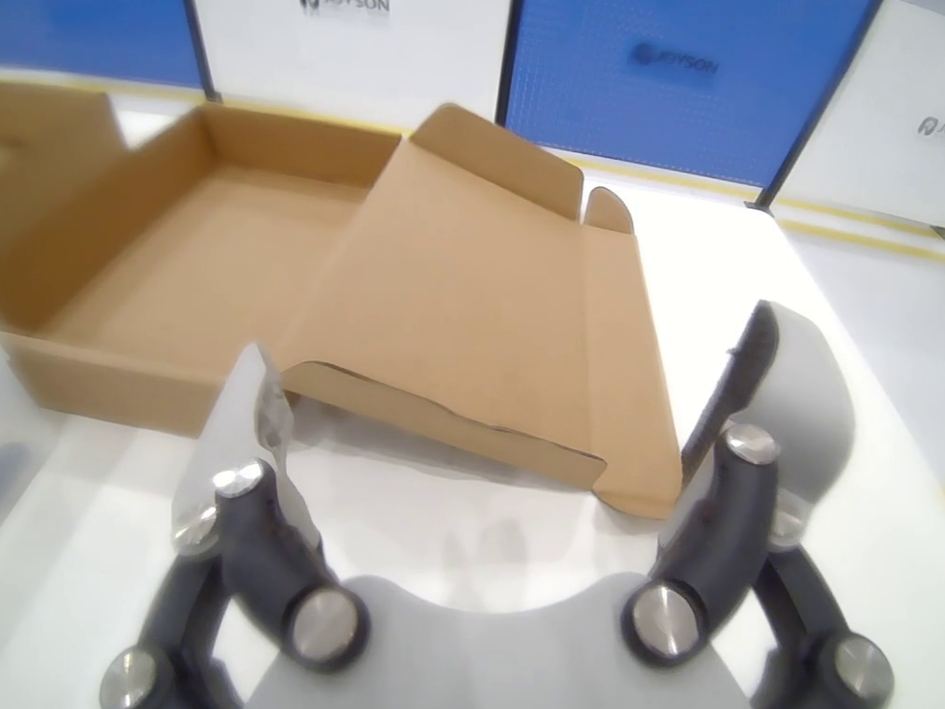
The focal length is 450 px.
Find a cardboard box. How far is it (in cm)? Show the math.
Location: (429, 285)
Opposite edges: (39, 220), (652, 328)
Apparent span = √((652 - 39)² + (328 - 220)²) = 622 px
Physical span ≈ 48.5 cm
Distance from the camera = focal length · physical span / apparent span = 450 · 48.5 / 622 = 35.1 cm
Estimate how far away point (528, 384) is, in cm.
31.7
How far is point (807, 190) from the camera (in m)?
2.46
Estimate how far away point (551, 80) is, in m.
2.10
